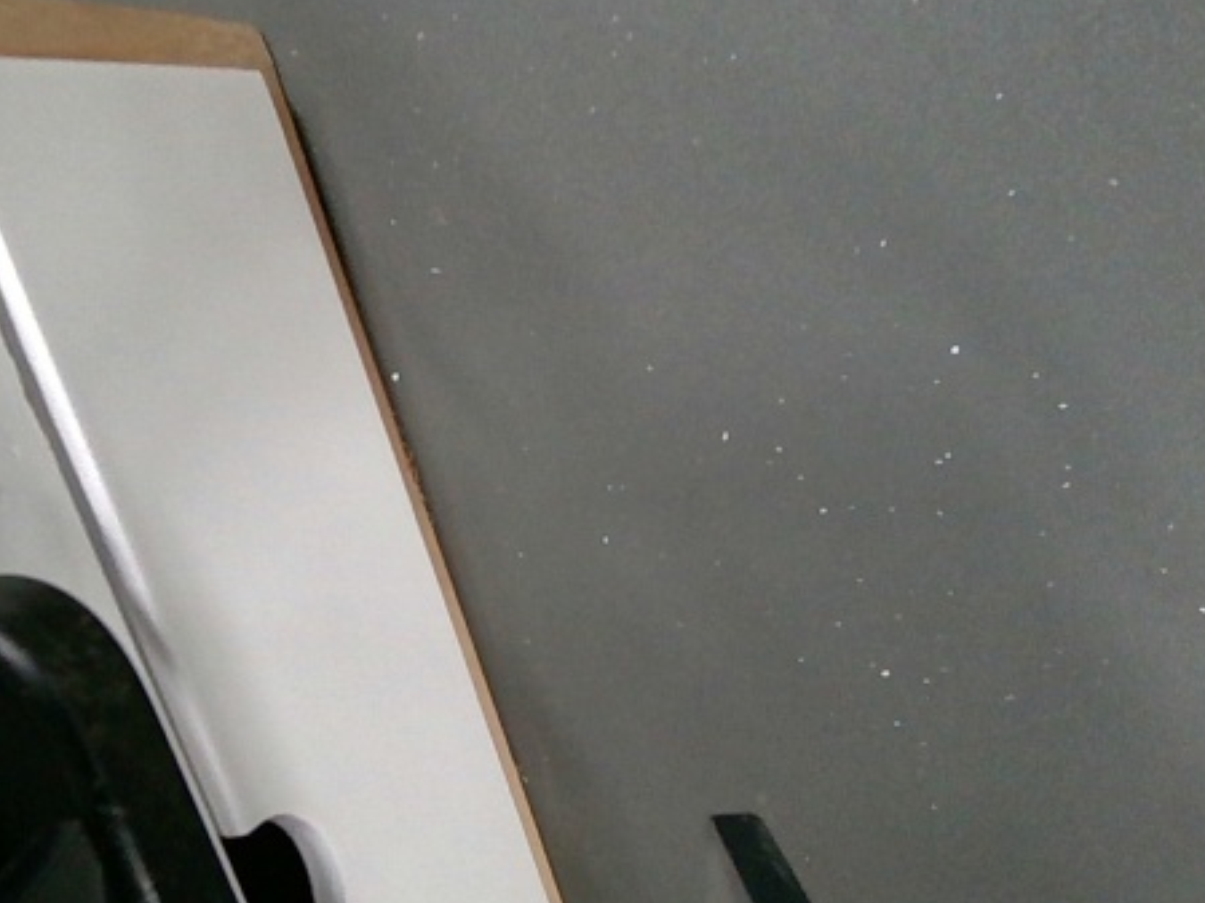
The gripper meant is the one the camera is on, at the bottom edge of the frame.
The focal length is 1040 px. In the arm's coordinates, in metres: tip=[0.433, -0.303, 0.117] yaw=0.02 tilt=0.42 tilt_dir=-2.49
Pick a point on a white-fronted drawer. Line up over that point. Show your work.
White-fronted drawer: at (145, 510)
Where the gripper would land: (597, 578)
Gap right in the picture ≈ -0.055 m
Gap up in the picture ≈ 0.052 m
Picture right, in the arm's axes = (cos(yaw), sin(yaw)) = (cos(0.02), sin(0.02)) = (1.000, 0.020)
Picture up, in the arm's axes = (-sin(yaw), cos(yaw)) = (-0.020, 1.000)
Move = gap right · picture right + gap up · picture up = -0.055 · (1.000, 0.020) + 0.052 · (-0.020, 1.000) = (-0.056, 0.051) m
Target = tip + move = (0.433, -0.303) + (-0.056, 0.051) = (0.377, -0.252) m
Distance to move = √((-0.056)² + 0.051²) = 0.076 m
Lined up before the move (within 0.02 m)? 0.076 ≥ 0.02, so no
